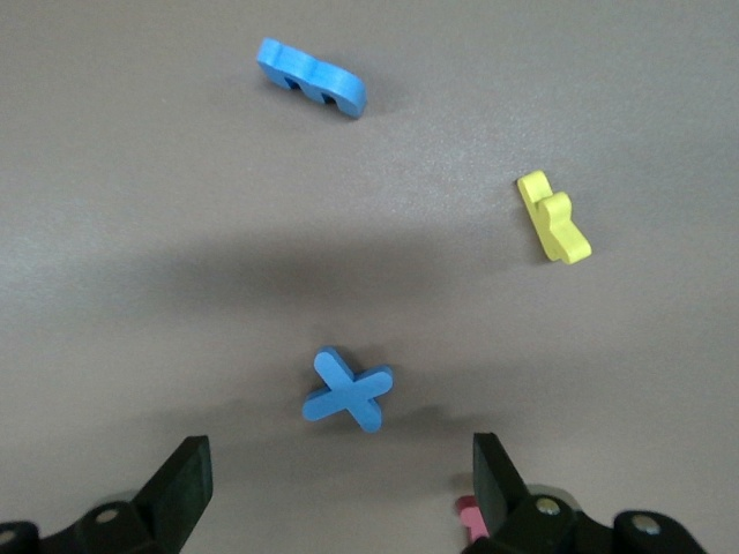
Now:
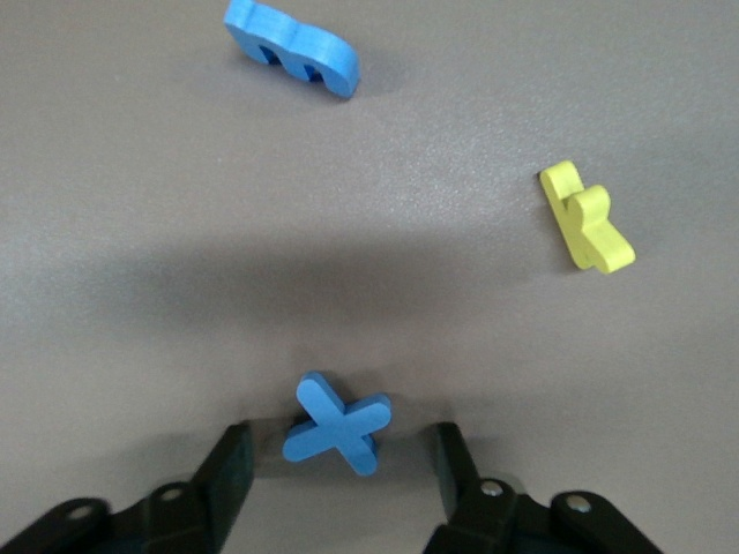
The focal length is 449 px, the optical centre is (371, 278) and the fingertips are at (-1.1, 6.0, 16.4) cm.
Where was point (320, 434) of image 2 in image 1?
[333, 398]
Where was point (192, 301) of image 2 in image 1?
[226, 287]
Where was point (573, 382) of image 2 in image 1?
[545, 355]
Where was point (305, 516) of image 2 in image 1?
[320, 466]
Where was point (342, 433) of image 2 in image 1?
[352, 397]
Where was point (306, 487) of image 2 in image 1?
[321, 442]
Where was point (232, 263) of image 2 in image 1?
[260, 256]
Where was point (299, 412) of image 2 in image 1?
[316, 380]
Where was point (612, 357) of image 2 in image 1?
[578, 334]
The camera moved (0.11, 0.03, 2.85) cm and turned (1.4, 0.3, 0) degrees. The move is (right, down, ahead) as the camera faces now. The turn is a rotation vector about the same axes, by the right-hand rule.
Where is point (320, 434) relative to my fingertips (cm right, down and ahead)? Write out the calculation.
Match in image 1: (333, 398)
Lens distortion: small
Without the rotation = (333, 398) rotated by (-1.4, -0.3, 0) degrees = (330, 410)
Disparity in y = 410 − 434 = -24 px
Pixels from centre = 410 − 278 = 132 px
Depth = (focal length × move down − pixels from centre × move ahead) ÷ disparity = (449 × 0.03 − 132 × 2.85) ÷ (-24) = (13.47 − 376.2) ÷ (-24) = -362.73 ÷ (-24) = 15.1 cm
Right of the camera = (x − centre x) × depth ÷ focal length = (320 − 371) × 15.1 ÷ 449 = -1.7 cm
Down from the camera = (y − centre y) × depth ÷ focal length = (434 − 278) × 15.1 ÷ 449 = 5.2 cm
From the fingertips = (right, down, depth) − fingertips = (-1.7, 5.2, 15.1) − (-1.1, 6.0, 16.4) = (-0.6, -0.8, -1.3) cm
Between the fingers? yes
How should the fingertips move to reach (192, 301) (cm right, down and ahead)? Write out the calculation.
Match in image 1: (226, 287)
Lens distortion: small
Without the rotation = (226, 287) rotated by (-1.4, -0.3, 0) degrees = (223, 298)
Disparity in x = 223 − 192 = 31 px
Pixels from centre = 223 − 371 = -148 px
Depth = (focal length × move right − pixels from centre × move ahead) ÷ disparity = (449 × 0.11 − (-148) × 2.85) ÷ 31 = (49.39 − (-421.8)) ÷ 31 = 471.19 ÷ 31 = 15.2 cm
Right of the camera = (x − centre x) × depth ÷ focal length = (192 − 371) × 15.2 ÷ 449 = -6.1 cm
Down from the camera = (y − centre y) × depth ÷ focal length = (301 − 278) × 15.2 ÷ 449 = 0.8 cm
From the fingertips = (right, down, depth) − fingertips = (-6.1, 0.8, 15.2) − (-1.1, 6.0, 16.4) = (-5.0, -5.2, -1.2) cm
Between the fingers? no
